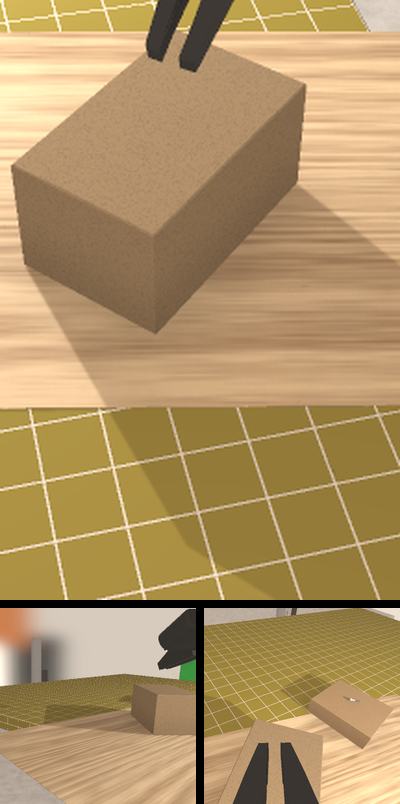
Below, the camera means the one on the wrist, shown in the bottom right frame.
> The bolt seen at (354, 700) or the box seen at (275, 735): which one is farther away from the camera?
the bolt
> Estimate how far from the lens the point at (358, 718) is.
about 297 mm
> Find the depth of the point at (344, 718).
about 290 mm
